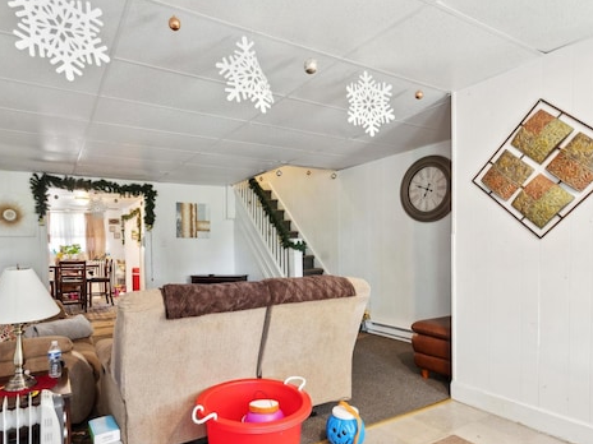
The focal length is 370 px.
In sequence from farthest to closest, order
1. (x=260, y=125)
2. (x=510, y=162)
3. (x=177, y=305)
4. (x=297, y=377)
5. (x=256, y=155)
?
(x=256, y=155) > (x=260, y=125) > (x=510, y=162) > (x=297, y=377) > (x=177, y=305)

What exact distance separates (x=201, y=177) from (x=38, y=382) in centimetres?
455

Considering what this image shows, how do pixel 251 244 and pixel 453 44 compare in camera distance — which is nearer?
pixel 453 44

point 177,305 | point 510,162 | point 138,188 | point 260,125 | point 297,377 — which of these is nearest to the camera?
point 177,305

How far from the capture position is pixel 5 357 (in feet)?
6.54

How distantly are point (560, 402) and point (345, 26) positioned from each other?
2617 millimetres

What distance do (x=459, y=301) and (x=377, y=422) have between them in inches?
45.1

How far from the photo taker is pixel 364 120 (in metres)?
2.53

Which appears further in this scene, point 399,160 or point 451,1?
point 399,160

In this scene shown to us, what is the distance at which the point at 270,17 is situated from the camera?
1.91m

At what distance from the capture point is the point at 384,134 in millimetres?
4055

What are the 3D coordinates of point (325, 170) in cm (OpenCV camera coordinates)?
(43, -81, 598)

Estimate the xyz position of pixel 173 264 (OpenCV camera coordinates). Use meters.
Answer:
(-2.26, 0.79, 6.48)

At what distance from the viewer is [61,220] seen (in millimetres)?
10798

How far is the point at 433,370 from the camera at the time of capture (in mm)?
3318

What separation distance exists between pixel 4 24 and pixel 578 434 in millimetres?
3953

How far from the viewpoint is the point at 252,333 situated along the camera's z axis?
2.10 meters

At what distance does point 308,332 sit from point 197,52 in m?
1.85

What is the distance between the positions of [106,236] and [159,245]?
6.09 m

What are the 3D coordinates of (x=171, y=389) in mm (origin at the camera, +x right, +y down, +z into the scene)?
(-663, 891, 1857)

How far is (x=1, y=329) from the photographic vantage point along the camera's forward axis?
2.29 m

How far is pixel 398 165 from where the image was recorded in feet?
16.2

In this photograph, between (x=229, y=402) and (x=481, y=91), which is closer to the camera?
(x=229, y=402)
